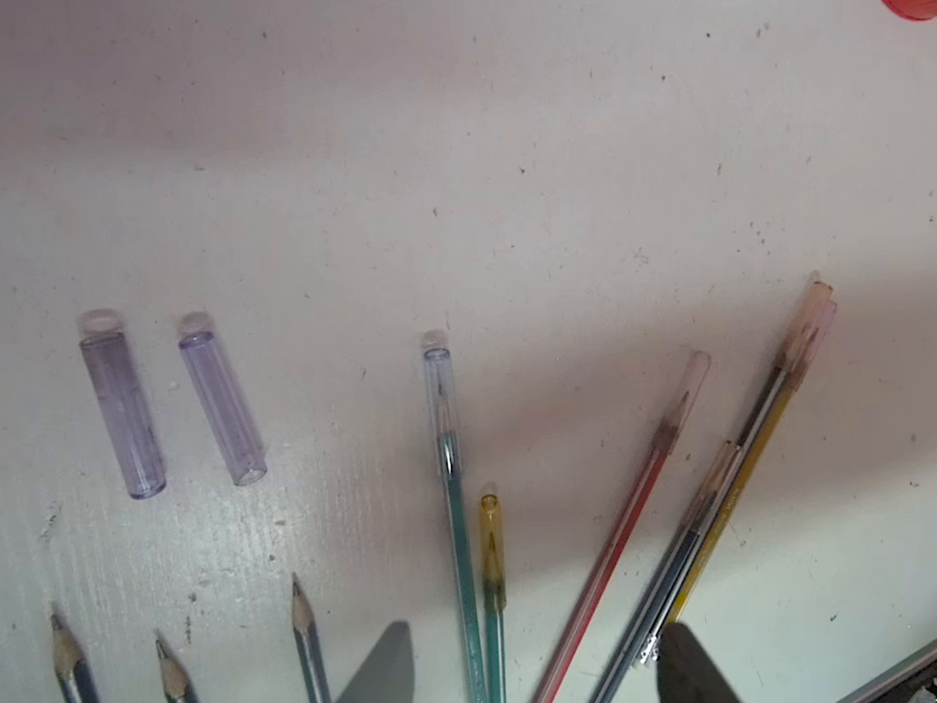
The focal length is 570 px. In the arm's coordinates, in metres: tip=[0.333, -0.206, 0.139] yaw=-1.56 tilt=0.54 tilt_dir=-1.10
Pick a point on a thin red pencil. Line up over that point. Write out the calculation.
Thin red pencil: pixel (676, 416)
Where the gripper would land: (369, 408)
Offset right in the picture: about 0.138 m
Offset up in the picture: about -0.025 m
Picture right, in the arm's axes = (cos(yaw), sin(yaw)) = (cos(-1.56), sin(-1.56)) = (0.011, -1.000)
Picture up, in the arm's axes = (-sin(yaw), cos(yaw)) = (1.000, 0.011)
Move = offset right * picture right + offset up * picture up = 0.138 * (0.011, -1.000) + (-0.025) * (1.000, 0.011) = (-0.023, -0.138) m
Goal = tip + move = (0.333, -0.206) + (-0.023, -0.138) = (0.310, -0.344) m
Length of the move = sqrt((-0.023)^2 + (-0.138)^2) = 0.140 m
Lined up already (within 0.02 m)? 0.140 >= 0.02, so no
